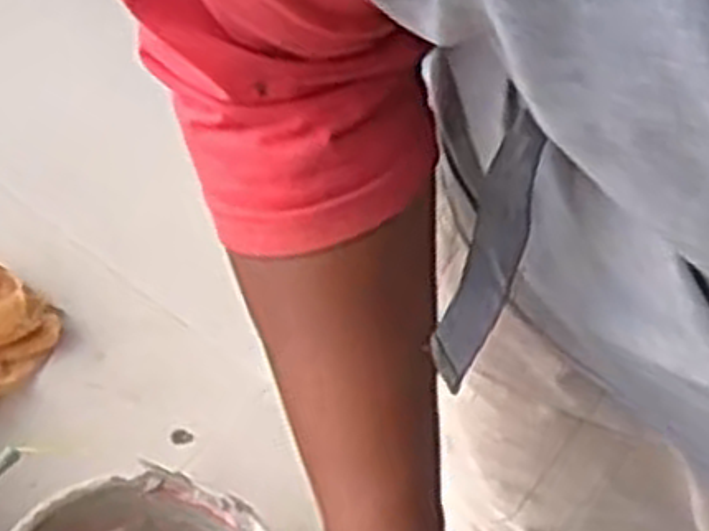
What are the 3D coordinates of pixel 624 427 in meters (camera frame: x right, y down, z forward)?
(0.122, 0.074, 0.559)

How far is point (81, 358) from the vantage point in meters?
1.51

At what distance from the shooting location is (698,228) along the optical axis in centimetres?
31.8

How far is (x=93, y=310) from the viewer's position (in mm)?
1566

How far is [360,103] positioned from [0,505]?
0.98 meters

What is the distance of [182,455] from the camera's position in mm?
1419

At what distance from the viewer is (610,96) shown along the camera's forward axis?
278mm

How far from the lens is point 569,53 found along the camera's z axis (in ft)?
0.89

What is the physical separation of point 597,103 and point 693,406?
0.22 m

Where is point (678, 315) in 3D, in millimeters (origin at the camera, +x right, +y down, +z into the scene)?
(102, 16, 394)

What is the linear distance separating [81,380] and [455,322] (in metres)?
1.11

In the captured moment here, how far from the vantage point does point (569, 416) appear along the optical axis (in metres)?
0.57

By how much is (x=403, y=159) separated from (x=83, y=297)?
117.5 centimetres

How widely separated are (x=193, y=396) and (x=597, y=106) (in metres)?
1.22

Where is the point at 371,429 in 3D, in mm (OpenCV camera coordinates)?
(7, 66, 485)

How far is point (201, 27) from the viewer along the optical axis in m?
0.41

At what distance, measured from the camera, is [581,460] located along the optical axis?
0.59m
